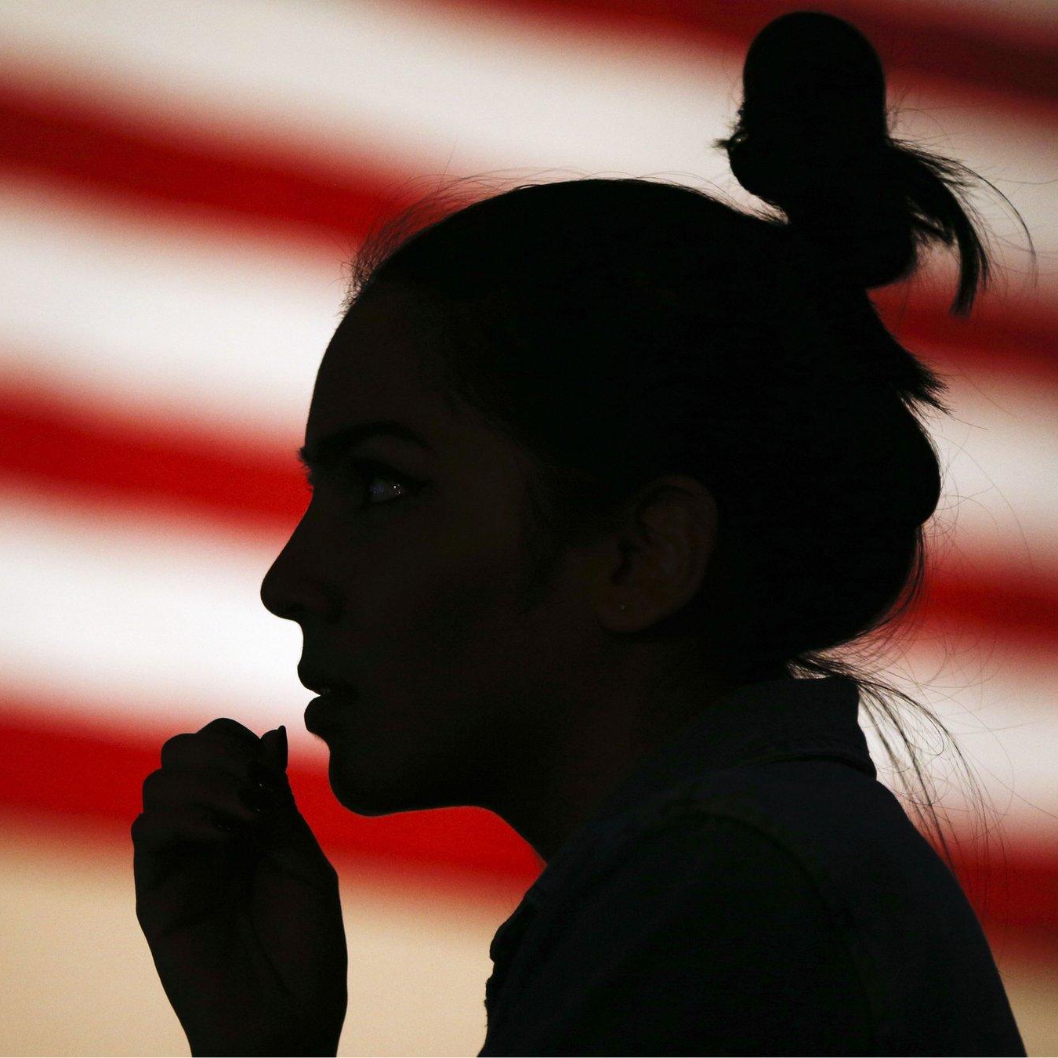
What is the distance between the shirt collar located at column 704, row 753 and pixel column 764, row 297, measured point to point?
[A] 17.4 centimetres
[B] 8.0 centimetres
A
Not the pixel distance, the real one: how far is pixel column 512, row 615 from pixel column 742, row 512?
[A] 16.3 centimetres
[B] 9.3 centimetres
B
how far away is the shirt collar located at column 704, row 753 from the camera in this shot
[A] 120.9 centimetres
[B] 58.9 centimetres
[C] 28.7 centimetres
B
